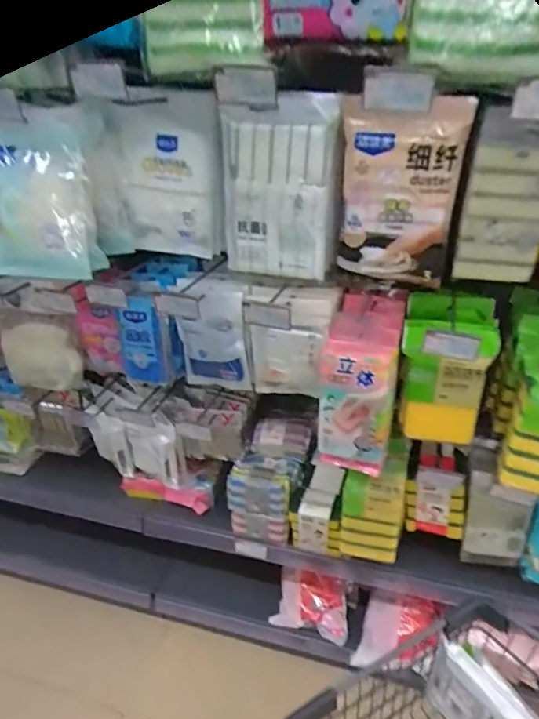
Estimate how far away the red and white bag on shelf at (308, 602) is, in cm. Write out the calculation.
Edges: (270, 616), (346, 640)
Real size ≈ 19.8 cm
Apparent size = √((346 − 270)² + (640 − 616)²) = 80 px
Focal length ≈ 480 px
Distance from the camera = focal length × real size ÷ apparent size = 480 × 19.8 ÷ 80 = 118.8 cm
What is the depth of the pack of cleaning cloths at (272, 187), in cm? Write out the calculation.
Edges: (278, 93), (287, 277)
Real size ≈ 28.2 cm
Apparent size = √((287 − 278)² + (277 − 93)²) = 184 px
Distance from the camera = focal length × real size ÷ apparent size = 480 × 28.2 ÷ 184 = 73.6 cm
